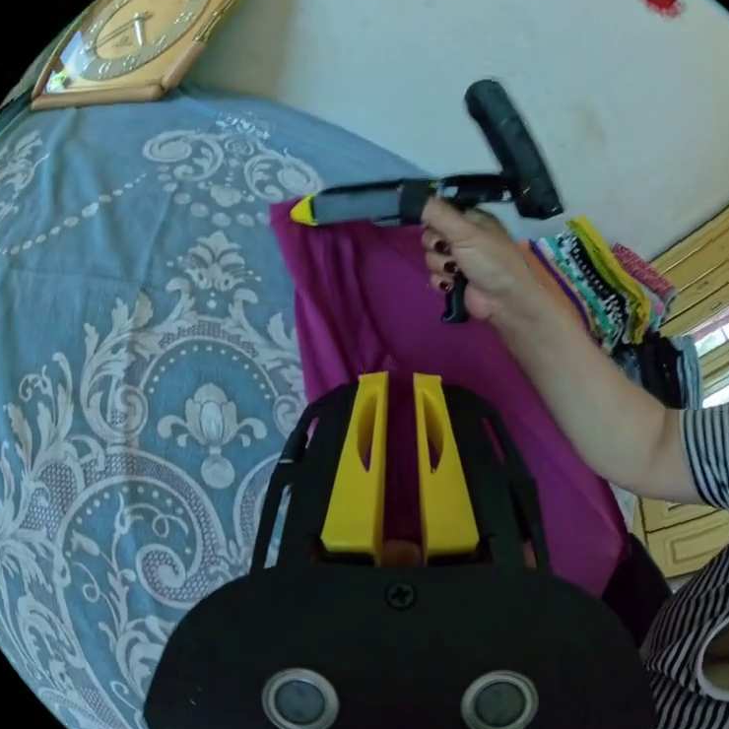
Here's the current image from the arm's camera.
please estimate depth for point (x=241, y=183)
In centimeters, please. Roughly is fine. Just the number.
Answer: 32
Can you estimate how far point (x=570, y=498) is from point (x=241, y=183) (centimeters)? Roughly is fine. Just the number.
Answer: 72
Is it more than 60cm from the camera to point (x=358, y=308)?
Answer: No
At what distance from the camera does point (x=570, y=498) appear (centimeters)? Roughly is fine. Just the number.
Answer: 36
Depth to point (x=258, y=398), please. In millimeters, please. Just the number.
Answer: 210
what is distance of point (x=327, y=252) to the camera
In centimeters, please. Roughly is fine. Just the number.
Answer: 30
